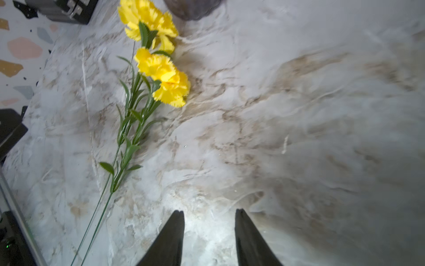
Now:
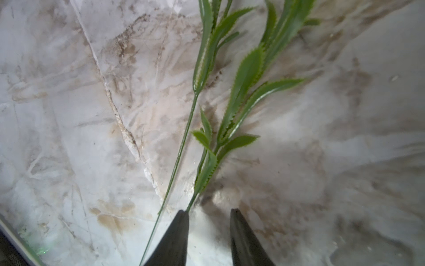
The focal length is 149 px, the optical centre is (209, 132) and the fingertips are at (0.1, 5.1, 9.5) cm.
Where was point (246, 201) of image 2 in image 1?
[134, 199]
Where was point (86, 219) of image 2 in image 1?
[65, 209]
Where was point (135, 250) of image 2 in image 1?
[83, 228]
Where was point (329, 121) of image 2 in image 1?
[165, 162]
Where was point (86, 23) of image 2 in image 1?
[89, 101]
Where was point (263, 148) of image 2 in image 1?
[143, 172]
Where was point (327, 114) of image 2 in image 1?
[165, 159]
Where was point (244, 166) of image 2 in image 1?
[135, 181]
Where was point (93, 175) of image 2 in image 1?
[74, 182]
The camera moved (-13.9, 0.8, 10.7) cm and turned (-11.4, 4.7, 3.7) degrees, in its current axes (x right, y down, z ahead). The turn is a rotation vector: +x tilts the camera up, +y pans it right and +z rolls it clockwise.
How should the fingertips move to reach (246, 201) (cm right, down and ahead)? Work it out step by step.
In image 1: (134, 199)
Lens distortion: small
Without the rotation = (134, 199) rotated by (11.4, -4.7, -3.7) degrees = (127, 173)
Parallax in x = 127 − 246 = -119 px
Pixels from centre = 127 − 209 = -82 px
Depth = (focal length × move right − pixels from centre × move ahead) / parallax = (149 × (-13.9) − (-82) × 10.7) / (-119) = (-2071.1 − (-877.4)) / (-119) = -1193.7 / (-119) = 10.0 cm
Right of the camera ≈ 2.5 cm
Down from the camera ≈ 4.3 cm
From the fingertips = (right, down, depth) − fingertips = (2.5, 4.3, 10.0) − (0.1, 5.1, 9.5) = (2.4, -0.8, 0.5) cm
Between the fingers? maybe
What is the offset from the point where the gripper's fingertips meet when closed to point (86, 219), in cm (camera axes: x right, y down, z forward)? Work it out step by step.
In image 1: (65, 209)
Lens distortion: small
Without the rotation = (65, 209) rotated by (11.4, -4.7, -3.7) degrees = (58, 188)
Parallax in y = 188 − 219 = -31 px
Pixels from centre = 188 − 132 = 56 px
Depth = (focal length × move down − pixels from centre × move ahead) / parallax = (149 × 0.8 − 56 × 10.7) / (-31) = (119.2 − 599.2) / (-31) = -480 / (-31) = 15.5 cm
Right of the camera ≈ -12.7 cm
Down from the camera ≈ 8.4 cm
From the fingertips = (right, down, depth) − fingertips = (-12.7, 8.4, 15.5) − (0.1, 5.1, 9.5) = (-12.8, 3.3, 6.0) cm
Between the fingers? no
